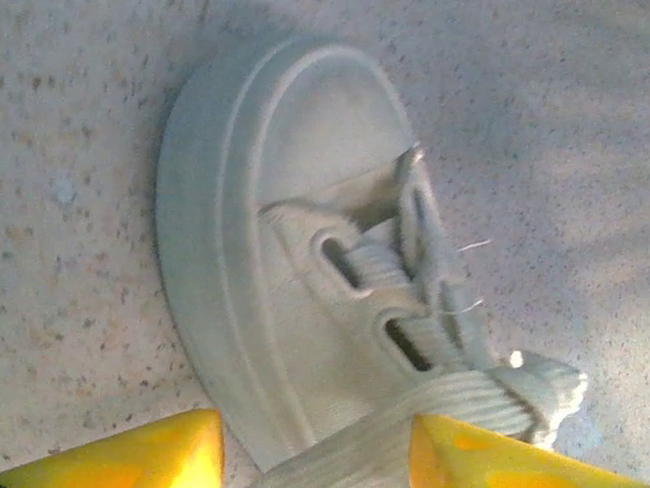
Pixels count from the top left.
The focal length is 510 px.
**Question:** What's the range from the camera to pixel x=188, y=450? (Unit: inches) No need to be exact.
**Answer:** 3

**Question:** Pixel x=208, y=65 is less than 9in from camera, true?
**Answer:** yes

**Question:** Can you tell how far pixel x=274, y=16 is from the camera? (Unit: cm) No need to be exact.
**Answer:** 21

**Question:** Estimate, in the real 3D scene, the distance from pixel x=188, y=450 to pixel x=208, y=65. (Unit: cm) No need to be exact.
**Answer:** 13

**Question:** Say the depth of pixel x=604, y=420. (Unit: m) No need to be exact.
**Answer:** 0.36

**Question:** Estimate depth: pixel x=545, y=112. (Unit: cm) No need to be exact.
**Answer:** 34

